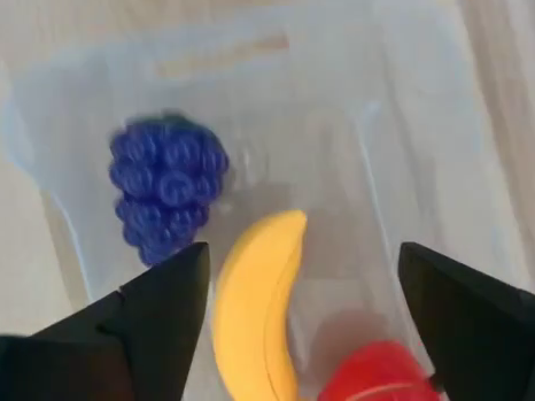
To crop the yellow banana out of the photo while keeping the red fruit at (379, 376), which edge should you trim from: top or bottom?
top

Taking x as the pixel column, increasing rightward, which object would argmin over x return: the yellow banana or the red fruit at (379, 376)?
the yellow banana

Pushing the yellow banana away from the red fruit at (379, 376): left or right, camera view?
left

